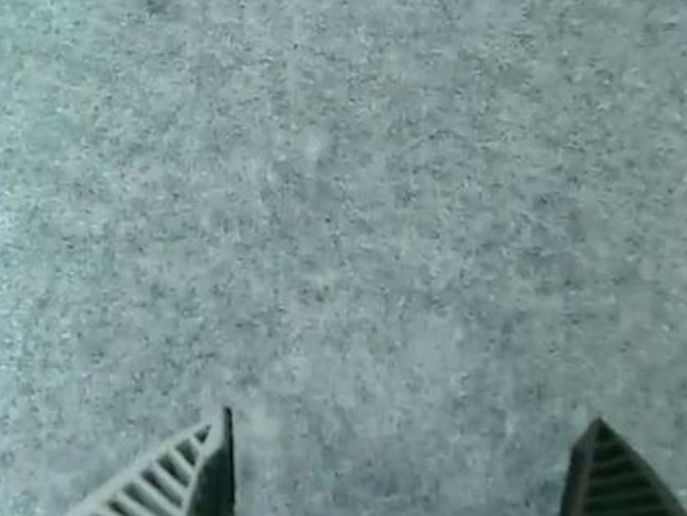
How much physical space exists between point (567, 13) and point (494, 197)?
2.93 inches

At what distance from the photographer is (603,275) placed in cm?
20.0

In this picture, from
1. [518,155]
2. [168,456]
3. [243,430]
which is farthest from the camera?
[518,155]

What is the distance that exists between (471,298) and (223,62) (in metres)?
0.095

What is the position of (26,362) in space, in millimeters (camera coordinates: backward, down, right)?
(-166, 24, -73)

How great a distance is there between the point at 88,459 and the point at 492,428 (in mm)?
93

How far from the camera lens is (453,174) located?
0.207m

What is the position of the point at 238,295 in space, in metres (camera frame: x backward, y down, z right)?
(-0.181, 0.009, -0.026)

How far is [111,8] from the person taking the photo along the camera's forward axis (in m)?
0.213

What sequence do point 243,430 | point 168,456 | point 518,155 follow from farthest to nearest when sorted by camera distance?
1. point 518,155
2. point 243,430
3. point 168,456

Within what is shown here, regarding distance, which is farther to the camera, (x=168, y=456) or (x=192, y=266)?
(x=192, y=266)

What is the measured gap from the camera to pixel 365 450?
0.169 metres

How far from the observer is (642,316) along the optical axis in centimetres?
19.6

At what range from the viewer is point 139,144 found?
0.641 feet

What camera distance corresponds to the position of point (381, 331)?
0.183 metres

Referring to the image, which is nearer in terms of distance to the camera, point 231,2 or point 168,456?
point 168,456

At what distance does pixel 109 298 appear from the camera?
6.90 inches

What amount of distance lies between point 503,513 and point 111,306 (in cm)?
10.3

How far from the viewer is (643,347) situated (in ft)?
0.630

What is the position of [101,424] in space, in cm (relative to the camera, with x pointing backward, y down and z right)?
(-16.2, 3.7, -5.4)

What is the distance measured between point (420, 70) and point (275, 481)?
0.125m

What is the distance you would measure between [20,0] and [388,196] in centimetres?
11.8
